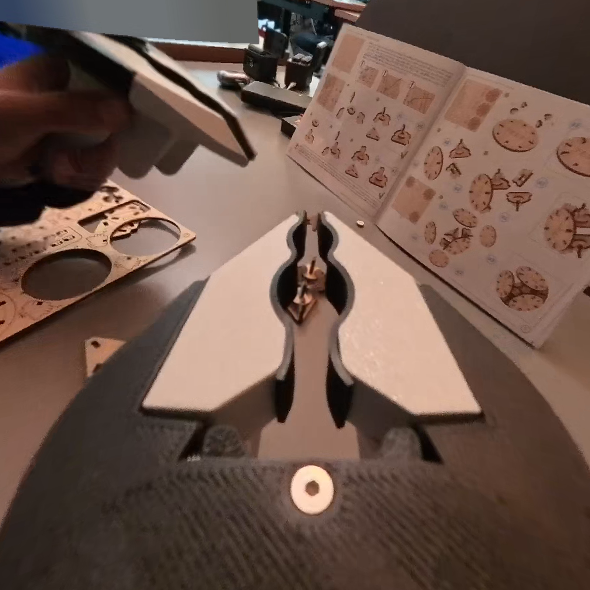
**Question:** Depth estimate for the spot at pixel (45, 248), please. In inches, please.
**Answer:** 10.7 inches

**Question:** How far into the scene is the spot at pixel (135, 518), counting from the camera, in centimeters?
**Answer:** 5.3 centimeters

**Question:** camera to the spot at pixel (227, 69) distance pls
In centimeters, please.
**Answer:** 72.4 centimeters

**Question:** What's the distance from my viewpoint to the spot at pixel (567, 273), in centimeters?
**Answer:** 25.1 centimeters

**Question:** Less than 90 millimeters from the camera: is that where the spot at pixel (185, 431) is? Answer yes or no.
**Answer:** yes

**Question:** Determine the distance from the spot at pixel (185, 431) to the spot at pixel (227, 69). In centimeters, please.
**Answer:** 85.2 centimeters

